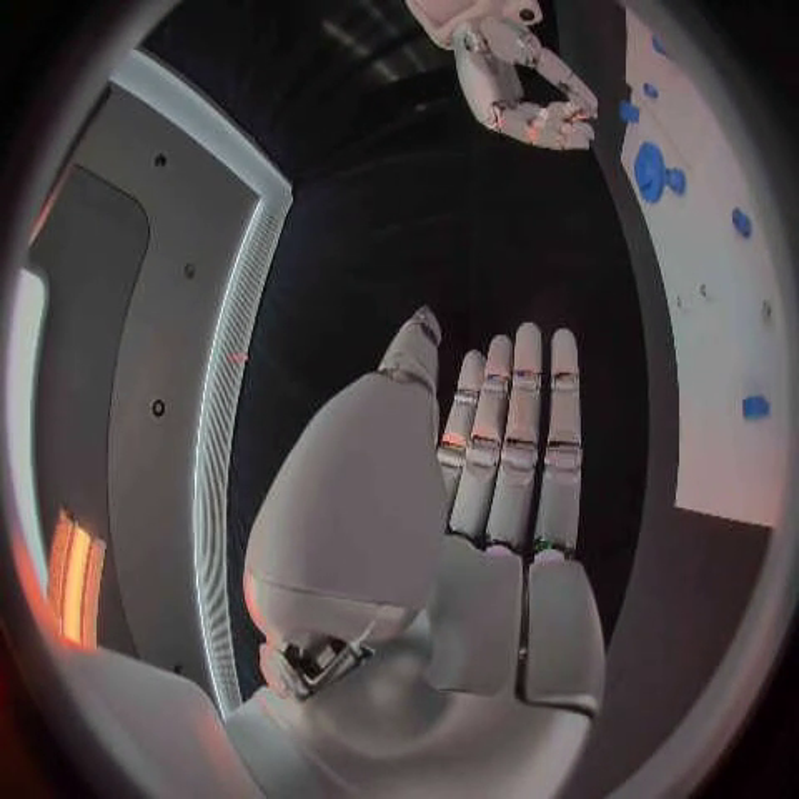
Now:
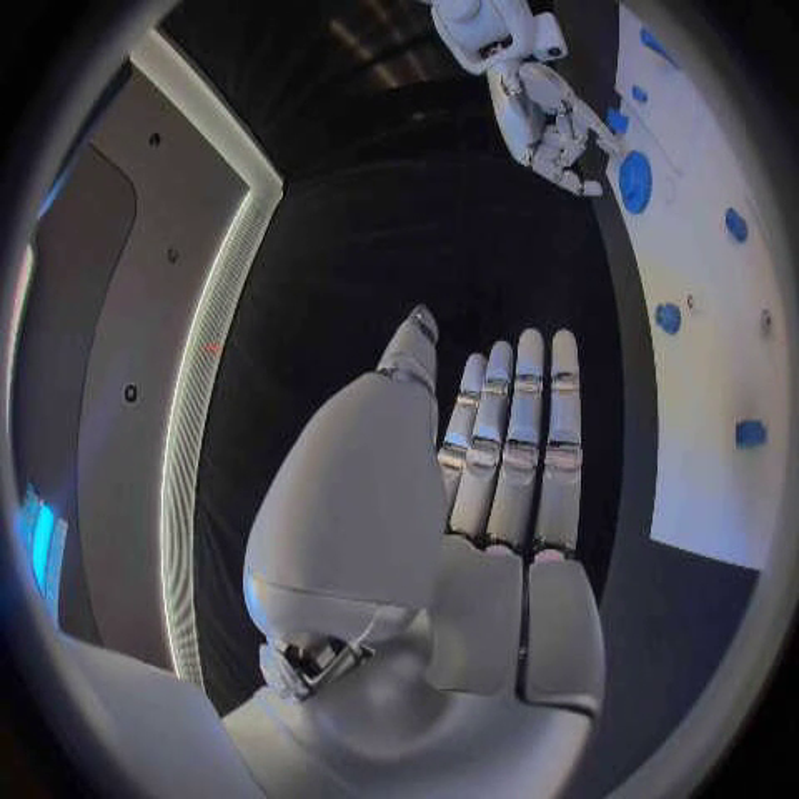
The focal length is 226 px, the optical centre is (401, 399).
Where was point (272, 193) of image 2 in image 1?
[282, 200]
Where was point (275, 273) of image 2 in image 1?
[292, 279]
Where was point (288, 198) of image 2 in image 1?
[298, 203]
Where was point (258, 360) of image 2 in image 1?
[282, 365]
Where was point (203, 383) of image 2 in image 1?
[229, 393]
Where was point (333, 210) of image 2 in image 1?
[345, 211]
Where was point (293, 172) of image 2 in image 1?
[301, 176]
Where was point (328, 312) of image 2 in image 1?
[349, 312]
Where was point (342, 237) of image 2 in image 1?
[356, 237]
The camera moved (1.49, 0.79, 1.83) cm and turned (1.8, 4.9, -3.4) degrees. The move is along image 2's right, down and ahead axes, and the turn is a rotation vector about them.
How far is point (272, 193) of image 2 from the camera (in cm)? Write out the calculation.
Same point in image 1: (282, 200)
Lens distortion: too large to triangulate
Estimated depth ≈ 108.9 cm
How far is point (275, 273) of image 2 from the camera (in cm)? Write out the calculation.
Same point in image 1: (292, 279)
Lens distortion: too large to triangulate
Estimated depth ≈ 90.8 cm
